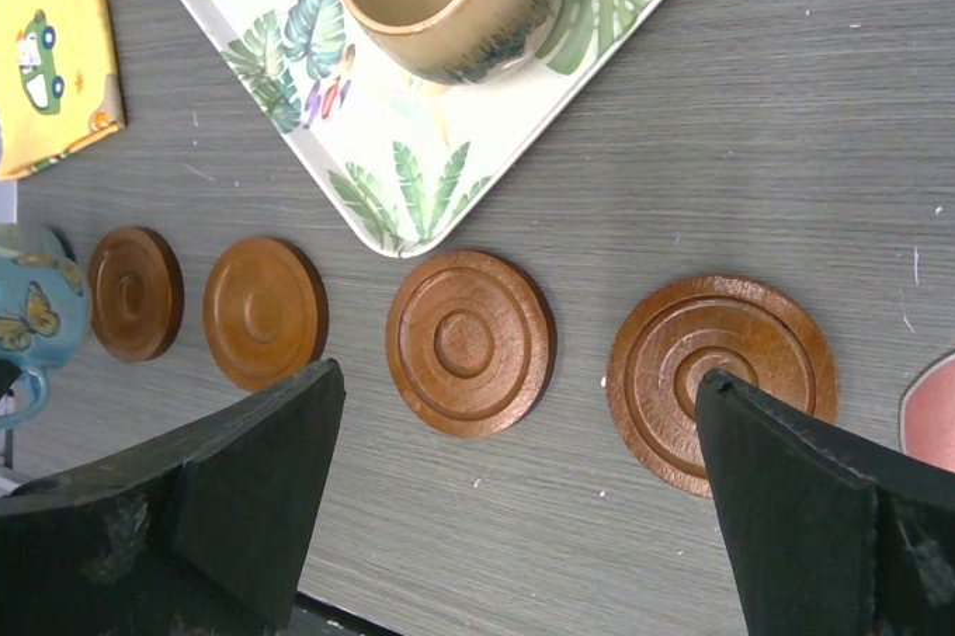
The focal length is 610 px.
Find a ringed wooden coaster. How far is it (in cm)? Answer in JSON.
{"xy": [719, 320], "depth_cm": 29.3}
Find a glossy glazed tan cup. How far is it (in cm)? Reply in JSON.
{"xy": [458, 17], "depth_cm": 25.5}
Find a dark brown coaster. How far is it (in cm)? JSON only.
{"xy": [264, 292], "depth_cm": 42.3}
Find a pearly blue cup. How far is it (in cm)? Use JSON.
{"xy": [11, 292], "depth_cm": 37.9}
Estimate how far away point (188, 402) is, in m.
0.47
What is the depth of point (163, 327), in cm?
46.6
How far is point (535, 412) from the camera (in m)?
0.35
